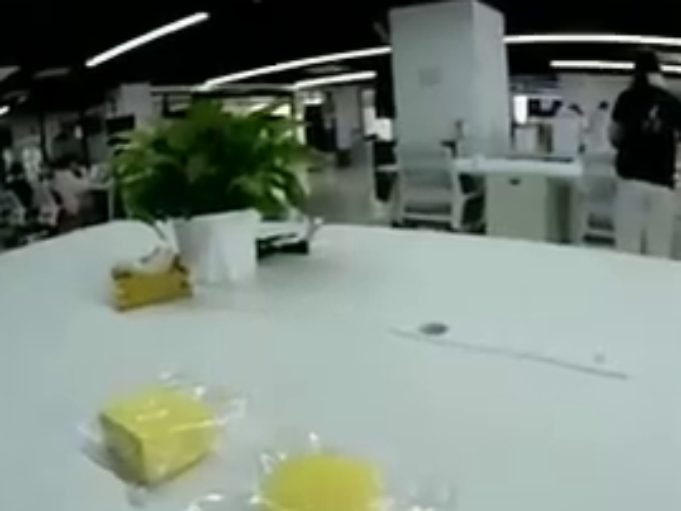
The distance from the camera to the round block at (320,507) is 11.3 inches.
Relative to the camera, the small yellow box at (150,279) sits at a depth of 32.9 inches.
Of the two, pixel (568,183) and the square block at (155,436), the farther is pixel (568,183).
In this photo, of pixel (603,206) and the potted plant at (216,163), the more distant one is pixel (603,206).
Comparing pixel (472,188) and pixel (631,190), the smaller distance from the camera belongs to pixel (631,190).
Comparing pixel (378,345) with pixel (611,244), the object at greater depth is pixel (611,244).
